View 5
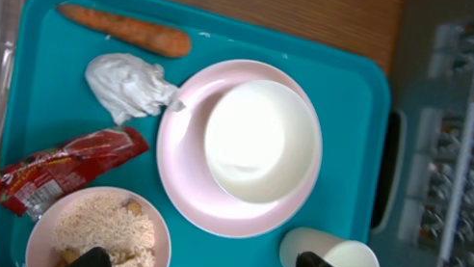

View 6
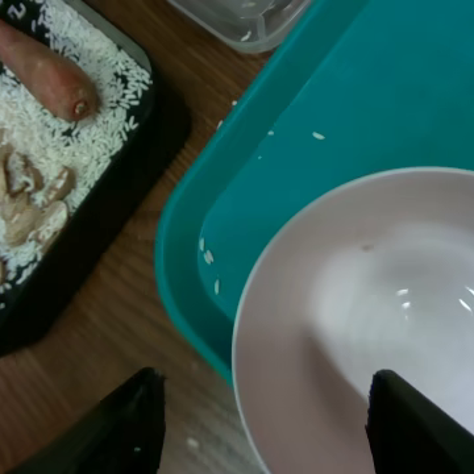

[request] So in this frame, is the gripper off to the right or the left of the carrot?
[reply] right
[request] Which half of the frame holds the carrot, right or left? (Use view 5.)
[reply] left
